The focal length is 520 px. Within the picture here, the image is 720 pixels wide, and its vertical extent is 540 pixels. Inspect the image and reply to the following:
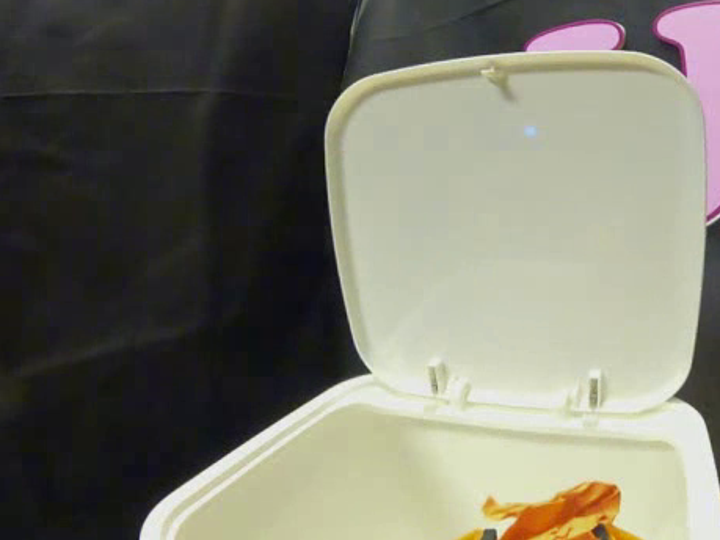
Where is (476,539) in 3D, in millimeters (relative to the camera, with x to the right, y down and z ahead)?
(29, 85, 125)

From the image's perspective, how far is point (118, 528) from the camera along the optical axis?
724 millimetres

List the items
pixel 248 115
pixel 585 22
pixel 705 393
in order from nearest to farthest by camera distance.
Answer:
pixel 705 393 < pixel 585 22 < pixel 248 115

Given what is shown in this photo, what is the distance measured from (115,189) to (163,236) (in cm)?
12.1

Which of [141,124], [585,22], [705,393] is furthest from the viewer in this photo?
[141,124]

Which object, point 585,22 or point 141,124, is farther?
point 141,124

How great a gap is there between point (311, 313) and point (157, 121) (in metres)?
0.43

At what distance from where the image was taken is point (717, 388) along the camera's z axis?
45.7 centimetres

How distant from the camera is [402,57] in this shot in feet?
2.97

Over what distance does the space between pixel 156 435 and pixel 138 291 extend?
10.10 inches

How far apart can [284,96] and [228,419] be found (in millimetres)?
593

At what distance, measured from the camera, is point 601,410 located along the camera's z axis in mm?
260

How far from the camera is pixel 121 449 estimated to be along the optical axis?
0.76 meters

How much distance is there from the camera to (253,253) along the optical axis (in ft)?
2.58

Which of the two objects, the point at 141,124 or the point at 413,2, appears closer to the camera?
the point at 141,124

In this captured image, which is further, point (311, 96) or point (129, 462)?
point (311, 96)

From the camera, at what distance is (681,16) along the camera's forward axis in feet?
1.47

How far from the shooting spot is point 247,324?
76.6 cm

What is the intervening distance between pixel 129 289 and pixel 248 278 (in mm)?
189

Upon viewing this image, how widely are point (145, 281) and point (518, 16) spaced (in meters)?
0.68

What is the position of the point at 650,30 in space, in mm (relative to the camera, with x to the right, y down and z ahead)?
(304, -346, 490)

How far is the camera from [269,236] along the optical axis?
0.81 meters

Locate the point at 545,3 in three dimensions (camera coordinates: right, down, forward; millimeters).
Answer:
(217, -444, 622)
